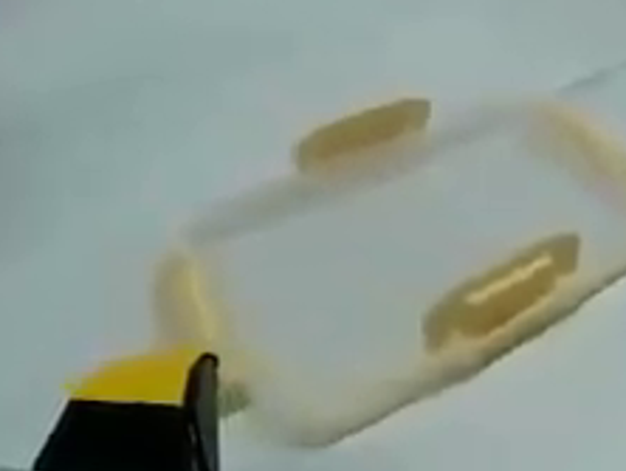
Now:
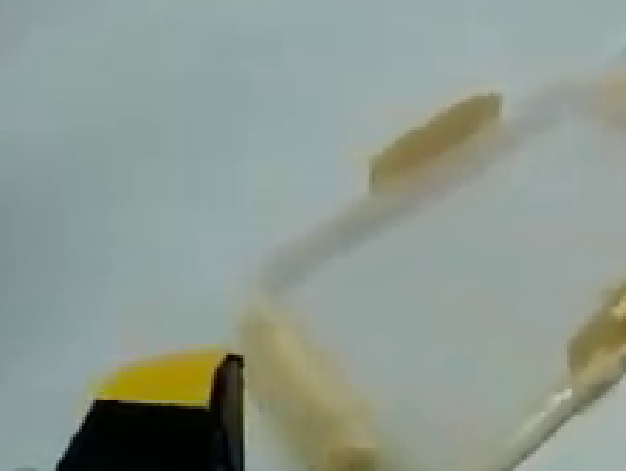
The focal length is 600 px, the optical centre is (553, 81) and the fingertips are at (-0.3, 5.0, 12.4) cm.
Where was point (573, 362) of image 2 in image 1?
[429, 339]
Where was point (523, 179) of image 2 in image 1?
[444, 179]
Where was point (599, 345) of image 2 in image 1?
[455, 328]
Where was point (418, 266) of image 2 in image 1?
[325, 241]
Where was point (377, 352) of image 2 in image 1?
[273, 307]
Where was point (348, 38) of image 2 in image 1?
[323, 41]
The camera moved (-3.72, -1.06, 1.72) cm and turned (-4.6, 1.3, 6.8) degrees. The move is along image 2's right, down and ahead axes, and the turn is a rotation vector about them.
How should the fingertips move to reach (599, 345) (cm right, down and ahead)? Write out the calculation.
In image 1: (455, 328)
Lens distortion: significant, but it mostly cancels in the depth
With the camera's turn undone = (455, 328) rotated by (4.6, -1.3, -6.8) degrees = (471, 284)
Disparity in x = 471 - 599 = -128 px
Pixels from centre = 471 - 553 = -82 px
Depth = (focal length × move right - pixels from centre × move ahead) / disparity = (600 × (-3.72) - (-82) × 1.72) / (-128) = (-2232 - (-141.04)) / (-128) = -2090.96 / (-128) = 16.3 cm
Right of the camera ≈ 1.3 cm
Down from the camera ≈ 7.7 cm
Offset = (right, down, depth) - fingertips = (1.3, 7.7, 16.3) - (-0.3, 5.0, 12.4) = (1.6, 2.7, 3.9) cm
Would closing now pinch that exact spot? no
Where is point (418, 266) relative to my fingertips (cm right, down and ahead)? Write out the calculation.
In image 1: (325, 241)
Lens distortion: too large to triangulate
Estimated depth ≈ 20.1 cm
Right of the camera ≈ -4.8 cm
Down from the camera ≈ 6.5 cm
Offset = (right, down, depth) - fingertips = (-4.8, 6.5, 20.1) - (-0.3, 5.0, 12.4) = (-4.5, 1.5, 7.7) cm
Would closing now pinch that exact spot? no
